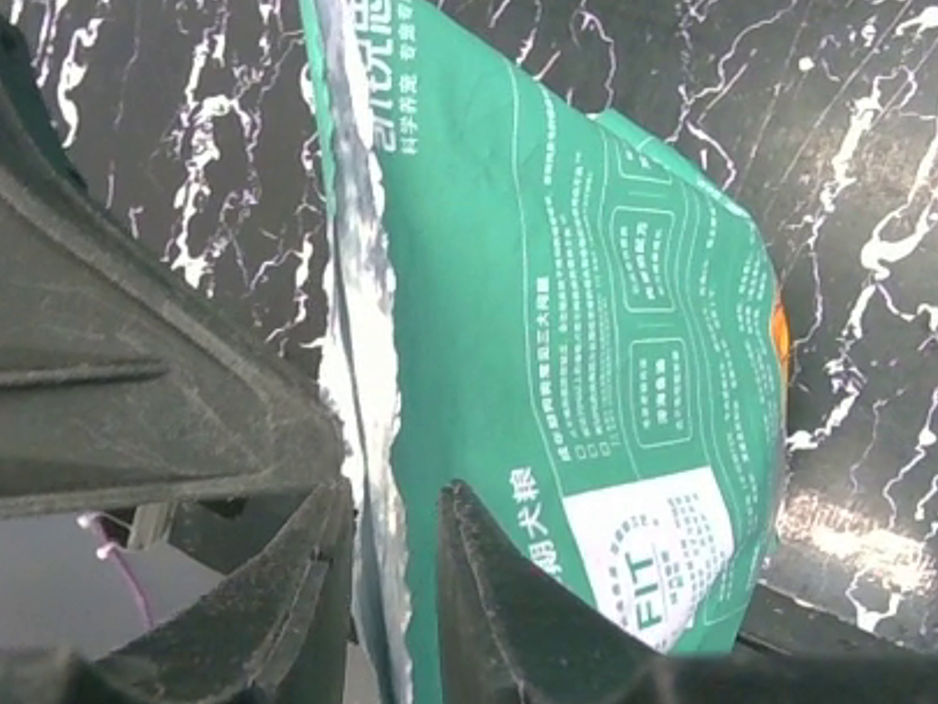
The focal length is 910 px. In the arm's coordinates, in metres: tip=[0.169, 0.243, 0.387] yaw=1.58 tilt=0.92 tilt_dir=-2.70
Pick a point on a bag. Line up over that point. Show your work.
Bag: at (552, 339)
Spot straight below the gripper: (543, 452)
Error right in the picture ≈ -0.002 m
Error up in the picture ≈ 0.026 m
Picture right, in the arm's axes = (cos(yaw), sin(yaw)) = (cos(1.58), sin(1.58)) = (-0.009, 1.000)
Picture up, in the arm's axes = (-sin(yaw), cos(yaw)) = (-1.000, -0.009)
Move = error right * picture right + error up * picture up = -0.002 * (-0.009, 1.000) + 0.026 * (-1.000, -0.009) = (-0.026, -0.002) m
Goal = tip + move = (0.169, 0.243) + (-0.026, -0.002) = (0.143, 0.241) m
Length of the move = sqrt((-0.026)^2 + (-0.002)^2) = 0.026 m
Lined up before the move (within 0.02 m)? 0.026 >= 0.02, so no
